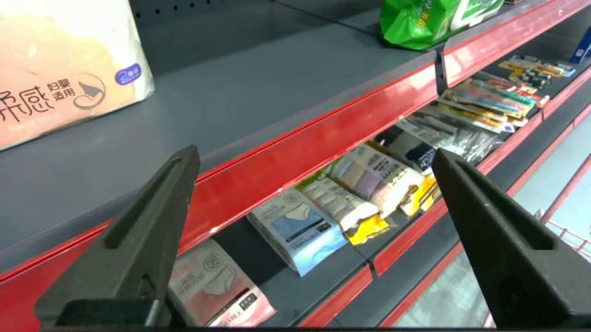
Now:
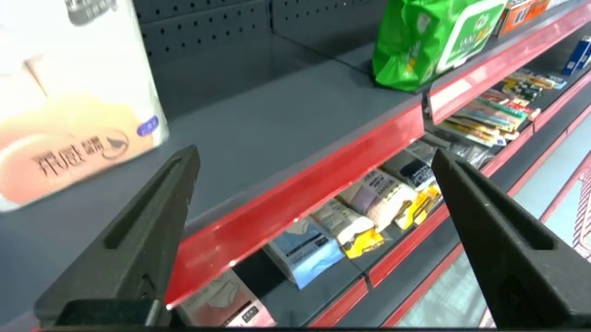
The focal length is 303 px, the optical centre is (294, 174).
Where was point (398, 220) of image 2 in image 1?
[403, 206]
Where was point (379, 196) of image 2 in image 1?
[384, 181]
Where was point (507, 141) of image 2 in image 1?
[515, 128]
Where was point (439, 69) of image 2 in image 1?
[454, 25]
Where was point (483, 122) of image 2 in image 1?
[490, 108]
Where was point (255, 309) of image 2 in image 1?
[253, 296]
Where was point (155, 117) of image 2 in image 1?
[137, 65]
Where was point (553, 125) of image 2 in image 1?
[560, 117]
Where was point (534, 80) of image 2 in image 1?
[541, 68]
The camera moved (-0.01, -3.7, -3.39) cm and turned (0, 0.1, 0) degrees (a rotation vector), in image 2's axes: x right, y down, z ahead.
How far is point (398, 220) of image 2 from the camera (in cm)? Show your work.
Match in image 1: (403, 206)
Lens distortion: small
Corrected for the turn = (403, 206) rotated by (0, -0.1, 0) degrees = (402, 206)
Parallax in y = 206 - 220 = -14 px
Pixels from centre = 206 - 174 = 32 px
Depth = (focal length × move down - pixels from centre × move ahead) / parallax = (303 × (-3.7) - 32 × (-3.39)) / (-14) = (-1121.1 - (-108.48)) / (-14) = -1012.62 / (-14) = 72.3 cm
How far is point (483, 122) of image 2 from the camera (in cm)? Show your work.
Match in image 1: (490, 108)
Lens distortion: small
Corrected for the turn = (490, 108) rotated by (0, -0.1, 0) degrees = (489, 108)
Parallax in y = 108 - 122 = -14 px
Pixels from centre = 108 - 174 = -66 px
Depth = (focal length × move down - pixels from centre × move ahead) / parallax = (303 × (-3.7) - (-66) × (-3.39)) / (-14) = (-1121.1 - 223.74) / (-14) = -1344.84 / (-14) = 96.1 cm
